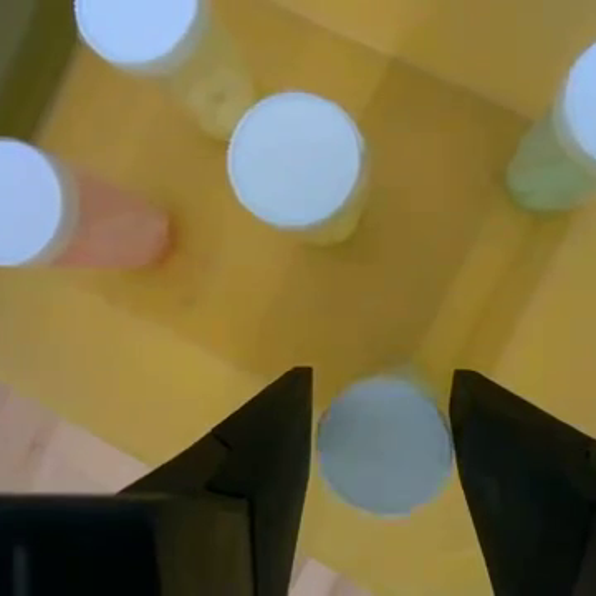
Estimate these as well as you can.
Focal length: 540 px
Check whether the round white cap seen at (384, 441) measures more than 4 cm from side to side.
no
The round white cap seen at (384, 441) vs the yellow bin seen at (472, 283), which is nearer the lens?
the round white cap
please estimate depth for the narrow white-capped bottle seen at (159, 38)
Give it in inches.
4.1 in
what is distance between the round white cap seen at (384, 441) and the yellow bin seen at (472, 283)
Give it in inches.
3.0 in
